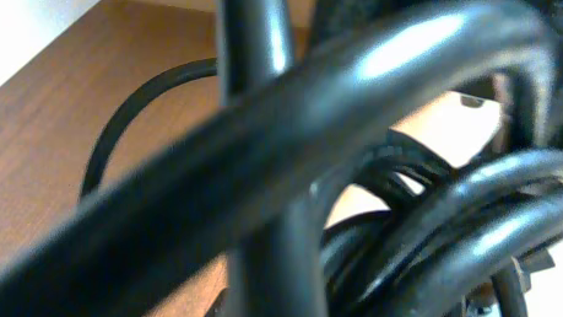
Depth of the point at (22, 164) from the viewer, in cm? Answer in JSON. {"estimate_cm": 56.6}
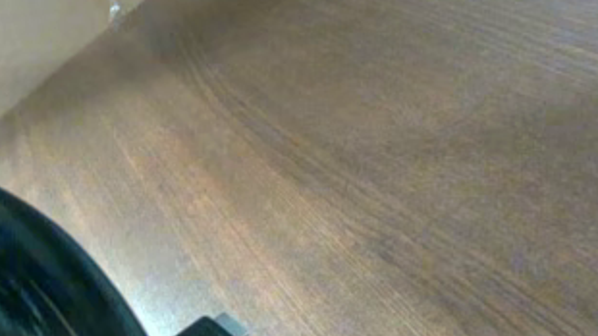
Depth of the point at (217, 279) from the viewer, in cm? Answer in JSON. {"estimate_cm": 45.8}
